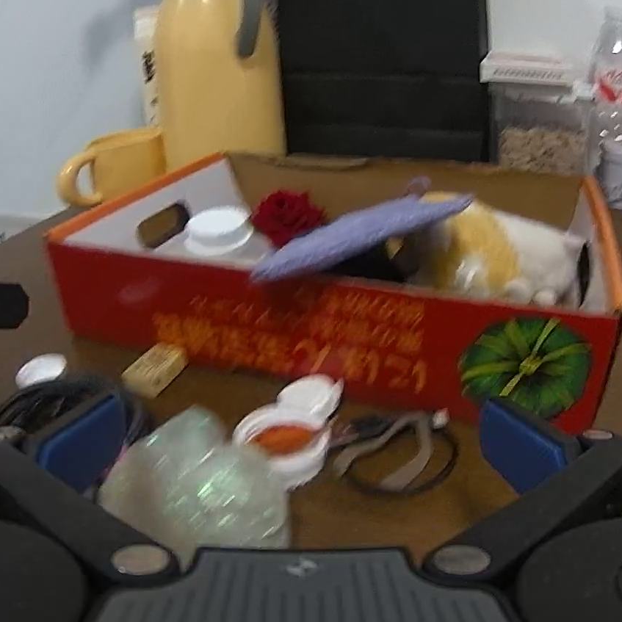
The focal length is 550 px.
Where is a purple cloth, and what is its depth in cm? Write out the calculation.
Pixel: (353, 233)
Opposite edges: (251, 278), (430, 202)
Apparent size = √((430 - 251)² + (278 - 202)²) = 194 px
Real size ≈ 8.7 cm
Distance from the camera = focal length · real size / apparent size = 550 · 8.7 / 194 = 24.7 cm
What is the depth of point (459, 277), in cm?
26.0
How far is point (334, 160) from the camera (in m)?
0.470
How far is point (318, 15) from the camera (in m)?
0.613
